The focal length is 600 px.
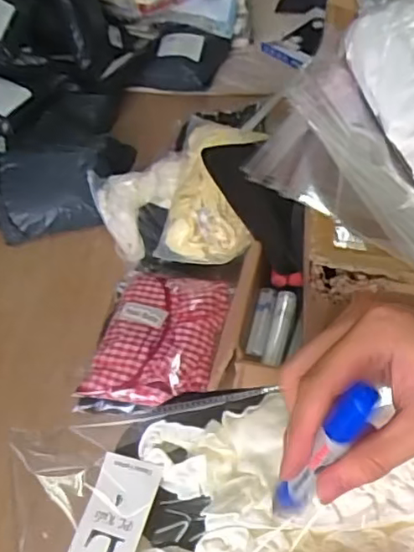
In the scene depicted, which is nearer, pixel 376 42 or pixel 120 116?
pixel 376 42

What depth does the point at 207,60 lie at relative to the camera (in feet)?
5.77

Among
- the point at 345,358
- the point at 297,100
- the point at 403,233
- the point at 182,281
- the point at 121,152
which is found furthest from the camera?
the point at 121,152

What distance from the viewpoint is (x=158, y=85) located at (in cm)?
169.9

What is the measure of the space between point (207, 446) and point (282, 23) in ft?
5.74

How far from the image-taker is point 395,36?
0.65 meters

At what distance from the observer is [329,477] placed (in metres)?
0.27

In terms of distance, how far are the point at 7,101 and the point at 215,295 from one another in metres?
0.73

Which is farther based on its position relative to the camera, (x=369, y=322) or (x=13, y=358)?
(x=13, y=358)

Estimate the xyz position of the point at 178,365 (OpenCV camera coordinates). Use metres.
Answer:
(-0.049, 0.155, 1.023)

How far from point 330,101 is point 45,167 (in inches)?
33.93

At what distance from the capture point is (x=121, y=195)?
131.4cm

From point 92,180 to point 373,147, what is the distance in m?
0.86

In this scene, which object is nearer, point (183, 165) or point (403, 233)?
point (403, 233)

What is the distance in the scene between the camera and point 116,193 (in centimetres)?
132.0

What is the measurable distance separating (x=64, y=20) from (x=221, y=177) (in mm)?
834

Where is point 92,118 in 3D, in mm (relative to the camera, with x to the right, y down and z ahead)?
(-273, -375, 1565)

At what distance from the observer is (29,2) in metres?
1.56

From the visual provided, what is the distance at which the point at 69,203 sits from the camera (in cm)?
137.9

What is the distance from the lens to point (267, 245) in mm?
993

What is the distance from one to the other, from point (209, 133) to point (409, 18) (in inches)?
24.47

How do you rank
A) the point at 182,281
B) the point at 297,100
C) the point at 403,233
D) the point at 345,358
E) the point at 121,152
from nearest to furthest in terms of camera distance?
the point at 345,358 → the point at 403,233 → the point at 297,100 → the point at 182,281 → the point at 121,152

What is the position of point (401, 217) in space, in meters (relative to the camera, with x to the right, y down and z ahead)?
(0.186, -0.056, 0.571)
